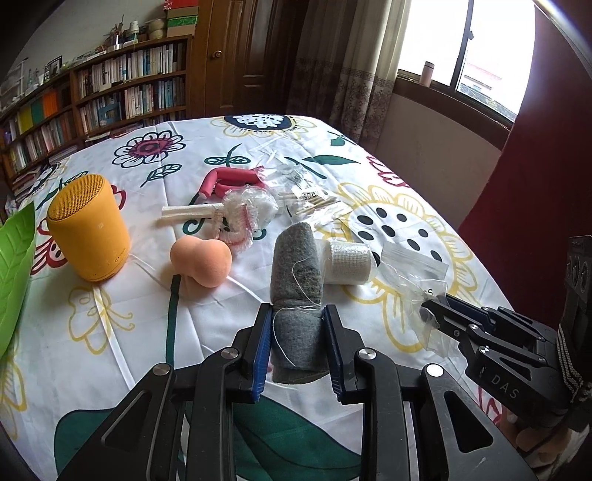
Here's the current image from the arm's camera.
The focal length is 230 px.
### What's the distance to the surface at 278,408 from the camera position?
127 millimeters.

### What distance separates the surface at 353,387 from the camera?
65 millimeters.

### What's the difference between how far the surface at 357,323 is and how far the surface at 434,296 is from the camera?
31 millimeters.

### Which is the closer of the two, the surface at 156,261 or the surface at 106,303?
The surface at 106,303.

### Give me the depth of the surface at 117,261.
158 millimeters.

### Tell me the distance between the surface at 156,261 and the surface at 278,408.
162 millimeters.

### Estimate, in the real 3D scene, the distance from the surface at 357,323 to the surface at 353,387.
122 millimeters.

